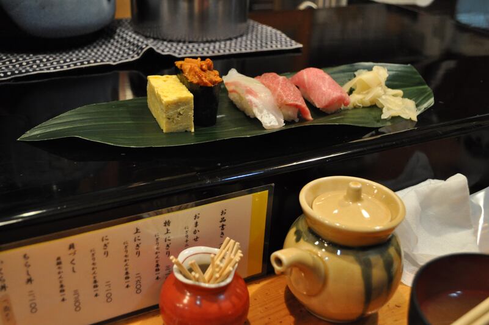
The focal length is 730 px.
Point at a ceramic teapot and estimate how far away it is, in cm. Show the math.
Pixel: (343, 248)
Edges: (328, 319), (356, 177)
Apparent size = √((356 − 328)² + (319 − 177)²) = 145 px
Actual size ≈ 9.6 cm
Distance from the camera = focal length × actual size ÷ apparent size = 730 × 9.6 ÷ 145 = 48.3 cm
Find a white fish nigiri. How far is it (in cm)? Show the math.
Pixel: (253, 99)
Edges: (226, 74), (282, 126)
Apparent size = √((282 − 226)² + (126 − 74)²) = 76 px
Actual size ≈ 6.0 cm
Distance from the camera = focal length × actual size ÷ apparent size = 730 × 6.0 ÷ 76 = 57.6 cm
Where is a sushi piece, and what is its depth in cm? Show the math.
Pixel: (201, 88)
Edges: (192, 59), (212, 125)
Apparent size = √((212 − 192)² + (125 − 59)²) = 69 px
Actual size ≈ 5.3 cm
Distance from the camera = focal length × actual size ÷ apparent size = 730 × 5.3 ÷ 69 = 56.1 cm
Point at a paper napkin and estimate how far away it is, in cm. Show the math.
Pixel: (436, 223)
Edges: (405, 283), (459, 174)
Apparent size = √((459 − 405)² + (283 − 174)²) = 122 px
Actual size ≈ 9.8 cm
Distance from the camera = focal length × actual size ÷ apparent size = 730 × 9.8 ÷ 122 = 58.6 cm
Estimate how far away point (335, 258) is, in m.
0.48
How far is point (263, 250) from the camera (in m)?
0.56
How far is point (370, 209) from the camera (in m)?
0.49
